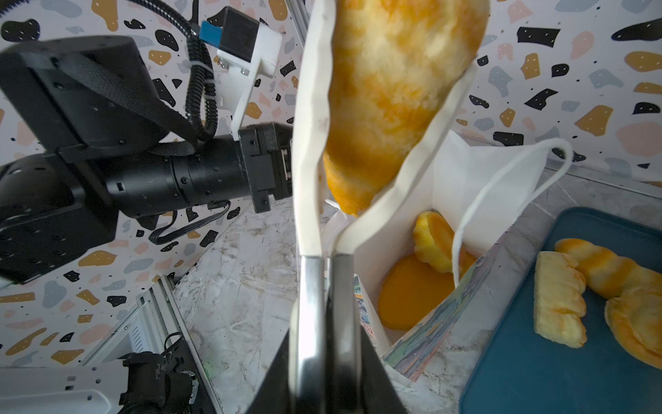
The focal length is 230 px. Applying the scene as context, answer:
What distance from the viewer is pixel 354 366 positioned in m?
0.062

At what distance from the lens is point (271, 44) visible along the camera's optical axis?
0.611 ft

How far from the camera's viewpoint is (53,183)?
0.155m

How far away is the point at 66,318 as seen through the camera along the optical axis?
1.785 feet

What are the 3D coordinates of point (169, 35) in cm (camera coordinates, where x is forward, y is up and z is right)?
(48.4, 33.3, -32.7)

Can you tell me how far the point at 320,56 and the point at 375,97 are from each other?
0.025 m

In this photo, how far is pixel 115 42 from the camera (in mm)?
144

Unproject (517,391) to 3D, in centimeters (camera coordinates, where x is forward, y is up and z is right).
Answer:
(30.3, -22.8, 25.1)

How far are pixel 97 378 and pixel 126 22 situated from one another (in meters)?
0.564

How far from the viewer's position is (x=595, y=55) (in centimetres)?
33.6

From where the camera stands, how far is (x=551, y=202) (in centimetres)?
41.1

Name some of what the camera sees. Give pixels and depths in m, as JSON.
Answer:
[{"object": "teal tray", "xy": [519, 376], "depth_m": 0.309}]

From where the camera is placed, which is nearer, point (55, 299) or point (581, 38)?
point (581, 38)

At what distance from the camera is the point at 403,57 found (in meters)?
0.075

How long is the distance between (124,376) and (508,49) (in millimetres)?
783

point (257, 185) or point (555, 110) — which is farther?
point (555, 110)

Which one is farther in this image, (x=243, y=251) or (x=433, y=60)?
(x=243, y=251)

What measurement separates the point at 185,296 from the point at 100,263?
0.202 m
